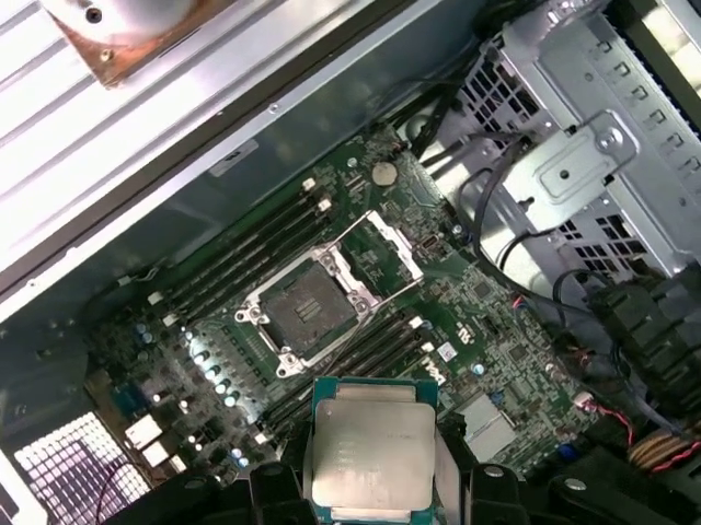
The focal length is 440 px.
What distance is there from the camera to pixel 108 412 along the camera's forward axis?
31.9 cm

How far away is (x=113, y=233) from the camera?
198 millimetres

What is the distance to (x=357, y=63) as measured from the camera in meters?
0.209

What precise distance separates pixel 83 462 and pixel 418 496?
0.235 meters

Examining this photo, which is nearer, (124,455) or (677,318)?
(677,318)

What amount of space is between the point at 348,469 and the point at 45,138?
38.4cm

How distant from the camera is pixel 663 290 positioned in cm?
27.8

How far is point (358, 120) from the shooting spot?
12.98 inches

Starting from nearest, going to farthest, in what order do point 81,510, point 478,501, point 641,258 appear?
point 478,501
point 81,510
point 641,258

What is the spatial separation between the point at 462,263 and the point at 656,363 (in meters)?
0.147

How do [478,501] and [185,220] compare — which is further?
[185,220]

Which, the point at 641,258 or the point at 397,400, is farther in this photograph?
the point at 641,258

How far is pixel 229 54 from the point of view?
1.223 feet

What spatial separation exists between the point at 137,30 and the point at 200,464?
35.3cm

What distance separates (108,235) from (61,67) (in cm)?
27.1

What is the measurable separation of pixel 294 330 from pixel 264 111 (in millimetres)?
190

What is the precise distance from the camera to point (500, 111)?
1.067 feet

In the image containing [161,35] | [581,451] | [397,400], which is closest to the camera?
[397,400]

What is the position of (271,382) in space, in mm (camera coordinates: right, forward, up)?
(-62, 347, -91)

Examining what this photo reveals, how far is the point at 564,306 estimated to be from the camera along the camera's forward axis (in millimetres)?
334

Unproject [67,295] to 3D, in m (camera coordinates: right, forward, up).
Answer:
(-0.162, 0.247, -0.016)

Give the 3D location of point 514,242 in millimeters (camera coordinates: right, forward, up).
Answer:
(137, 360, 22)

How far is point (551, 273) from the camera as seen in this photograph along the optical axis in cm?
36.9
